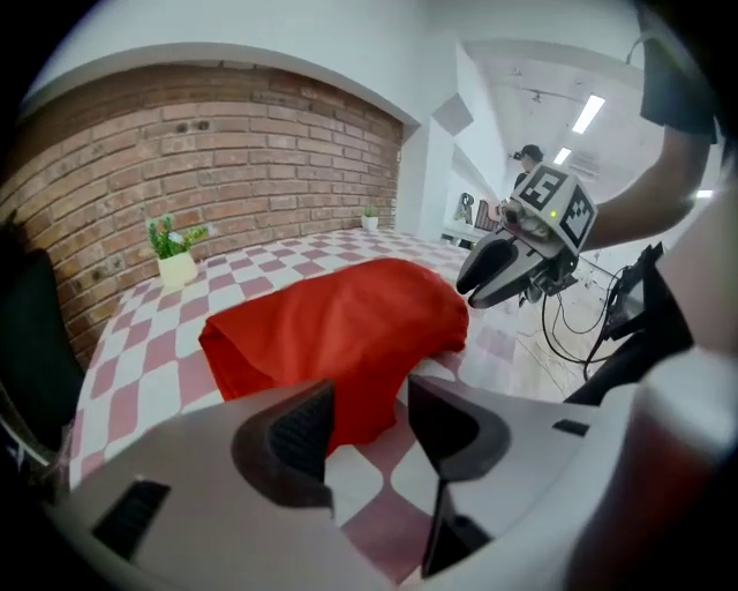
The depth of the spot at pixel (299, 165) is 0.583 meters.
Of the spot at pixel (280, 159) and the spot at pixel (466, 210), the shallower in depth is the spot at pixel (280, 159).
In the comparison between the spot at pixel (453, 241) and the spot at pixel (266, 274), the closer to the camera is the spot at pixel (266, 274).
